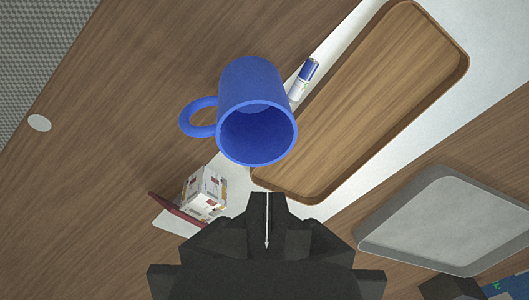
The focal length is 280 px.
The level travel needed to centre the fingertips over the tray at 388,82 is 12.5 cm.
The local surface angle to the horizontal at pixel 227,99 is 90 degrees.
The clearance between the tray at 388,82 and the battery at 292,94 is 0.8 cm.
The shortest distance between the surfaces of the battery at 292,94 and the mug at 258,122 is 0.5 cm.
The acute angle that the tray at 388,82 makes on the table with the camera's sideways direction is 55 degrees.
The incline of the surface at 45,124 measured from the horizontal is 0 degrees.
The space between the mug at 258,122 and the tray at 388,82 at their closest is 2.6 cm.
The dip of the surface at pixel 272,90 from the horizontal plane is 90 degrees.
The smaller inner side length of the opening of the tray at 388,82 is 12.0 cm.
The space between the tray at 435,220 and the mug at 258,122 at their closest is 25.8 cm.
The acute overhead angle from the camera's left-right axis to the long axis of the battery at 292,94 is 65 degrees.
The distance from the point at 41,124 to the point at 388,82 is 38.7 cm.
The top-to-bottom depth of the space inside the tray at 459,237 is 2.3 cm.
